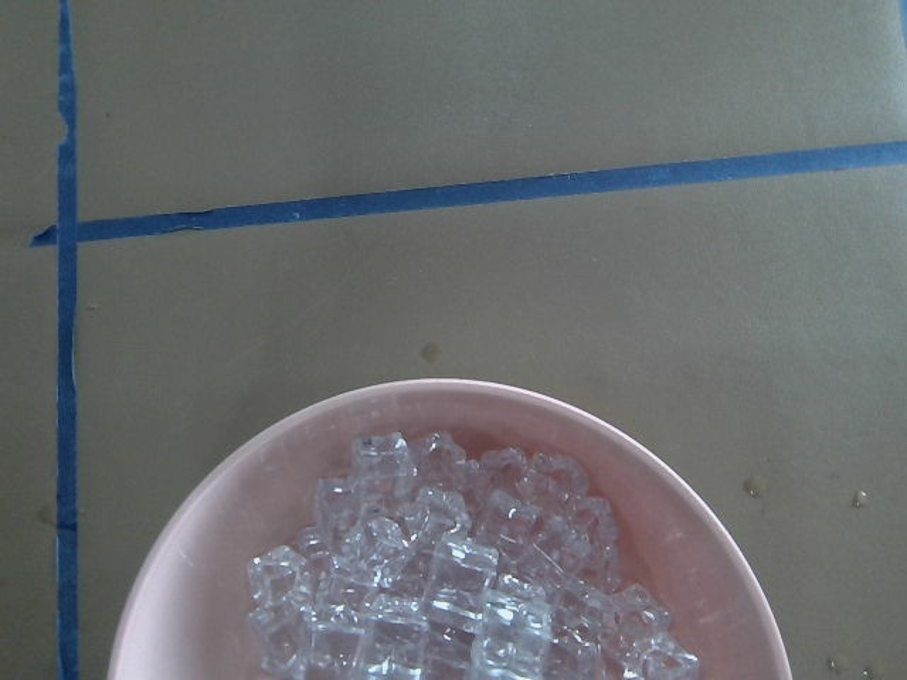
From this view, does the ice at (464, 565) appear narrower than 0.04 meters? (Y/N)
Y
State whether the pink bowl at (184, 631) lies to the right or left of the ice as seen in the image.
left
